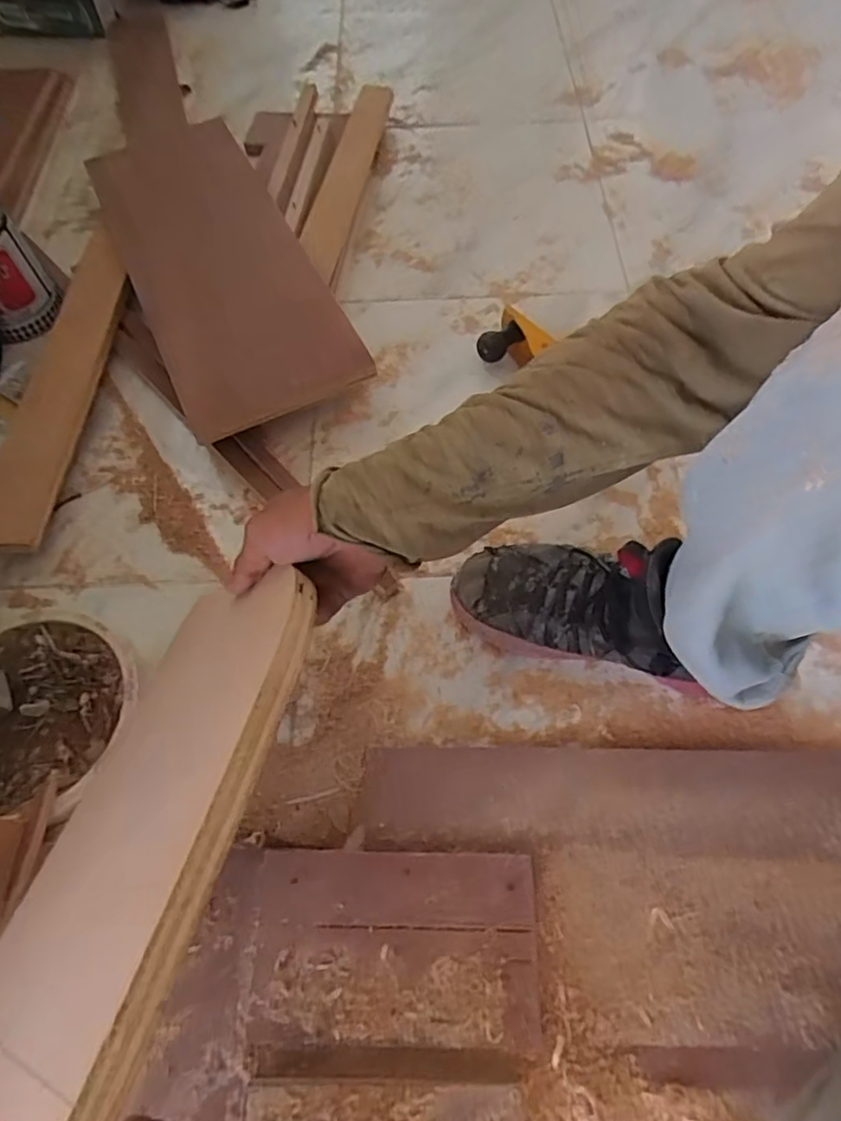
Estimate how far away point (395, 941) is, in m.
0.46
